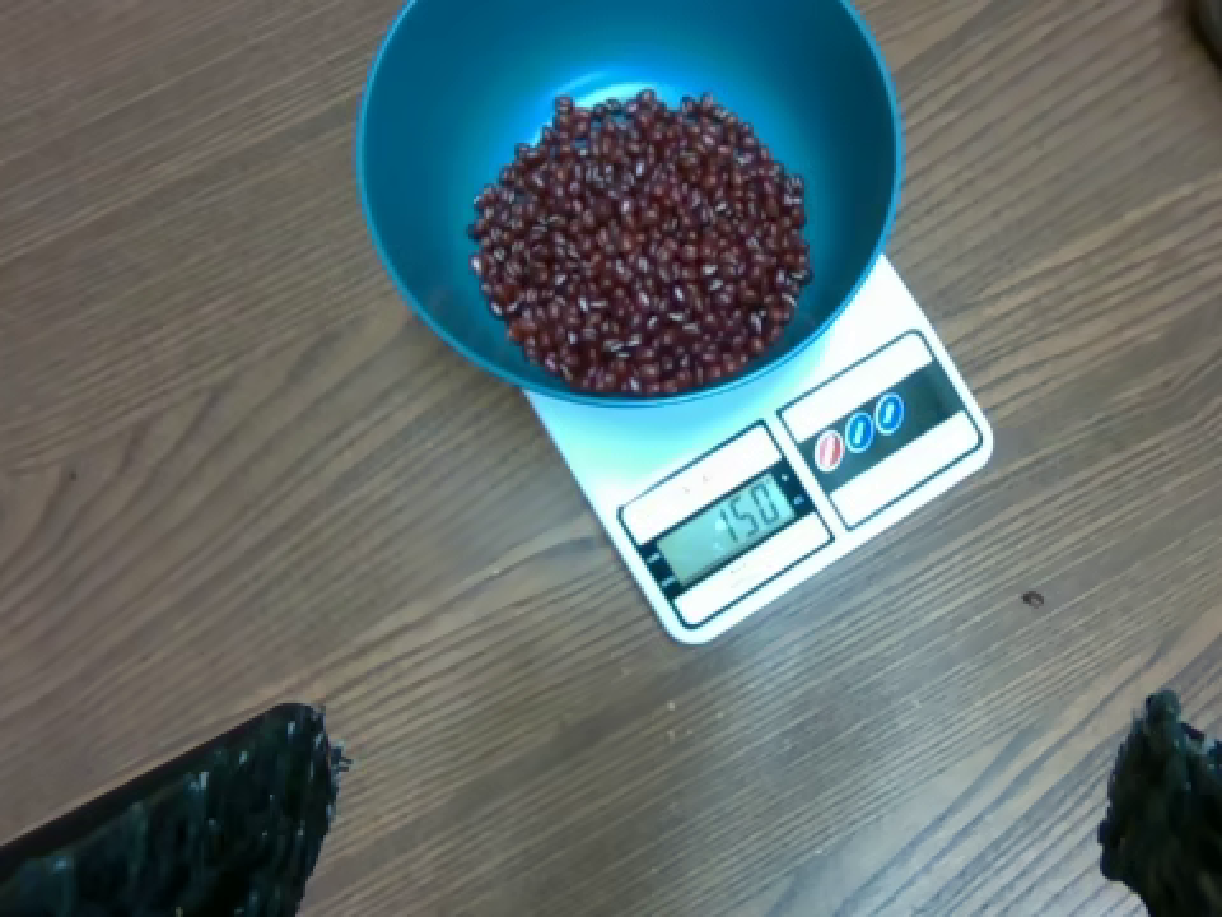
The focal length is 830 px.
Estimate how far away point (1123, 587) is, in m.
0.344
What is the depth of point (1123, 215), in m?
0.369
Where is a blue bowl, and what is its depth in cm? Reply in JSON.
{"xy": [482, 59], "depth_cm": 28.9}
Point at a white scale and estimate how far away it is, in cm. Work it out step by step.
Pixel: (742, 482)
Edges: (606, 526), (933, 334)
Apparent span = √((933 − 606)² + (526 − 334)²) = 379 px
Real span ≈ 15.0 cm
Distance = focal length × real span ÷ apparent span = 830 × 15.0 ÷ 379 = 32.8 cm
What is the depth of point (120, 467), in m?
0.329
